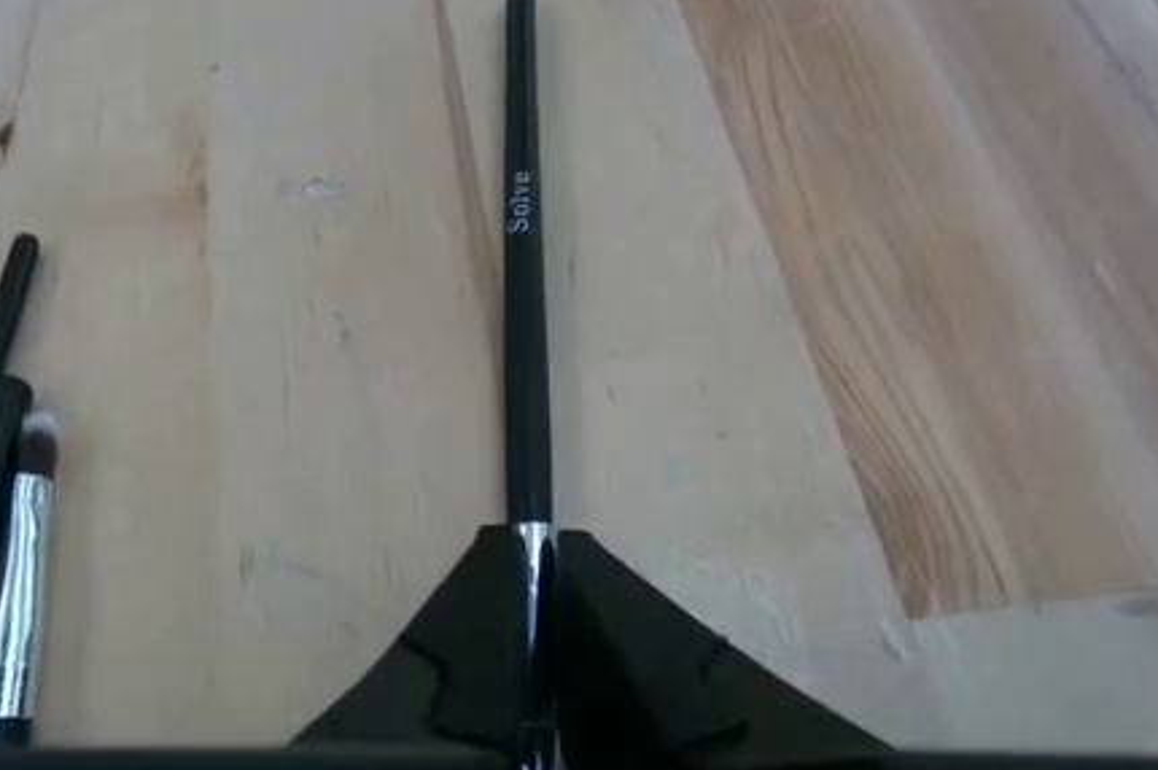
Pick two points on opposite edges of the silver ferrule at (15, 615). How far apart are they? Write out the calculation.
Actual size ~ 2.5 cm
Endpoints: (7, 716), (28, 475)
Apparent size = sqrt((28 - 7)**2 + (716 - 475)**2) = 242 px
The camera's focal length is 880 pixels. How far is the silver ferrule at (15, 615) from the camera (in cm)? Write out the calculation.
Depth = focal length * actual size / apparent size = 880 * 2.5 / 242 = 9.1 cm
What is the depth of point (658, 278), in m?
0.111
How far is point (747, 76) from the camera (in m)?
0.126
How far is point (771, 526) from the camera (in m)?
0.099
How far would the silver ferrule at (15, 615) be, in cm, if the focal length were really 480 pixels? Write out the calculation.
Depth = focal length * actual size / apparent size = 480 * 2.5 / 242 = 5.0 cm
